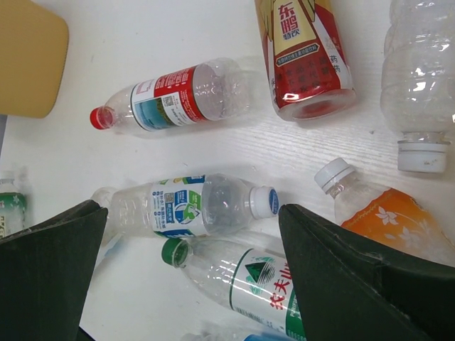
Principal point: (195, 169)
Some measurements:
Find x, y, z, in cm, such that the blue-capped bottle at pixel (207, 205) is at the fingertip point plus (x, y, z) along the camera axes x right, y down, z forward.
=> (1.4, 1.7, 14.9)
